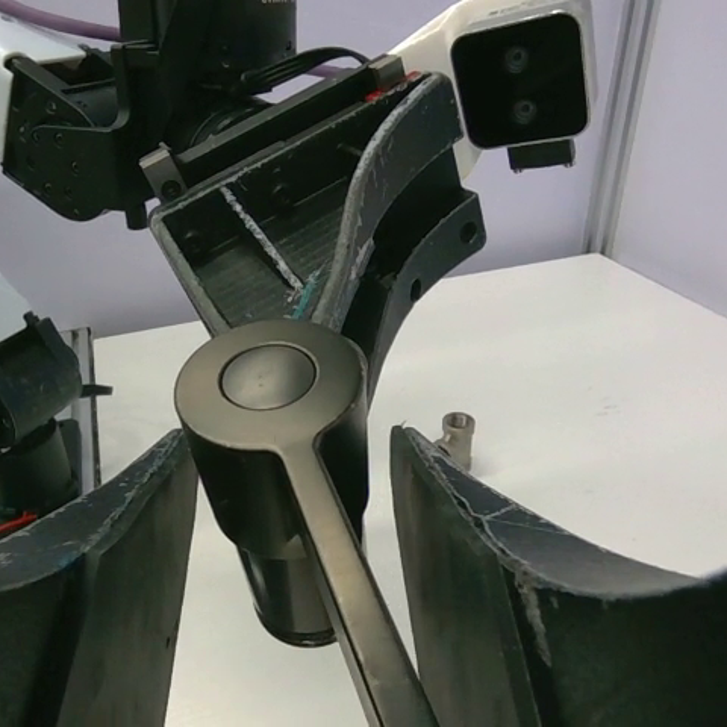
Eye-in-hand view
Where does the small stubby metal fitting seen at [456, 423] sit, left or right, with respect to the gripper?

Right.

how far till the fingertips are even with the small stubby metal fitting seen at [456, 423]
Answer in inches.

8.4 in.

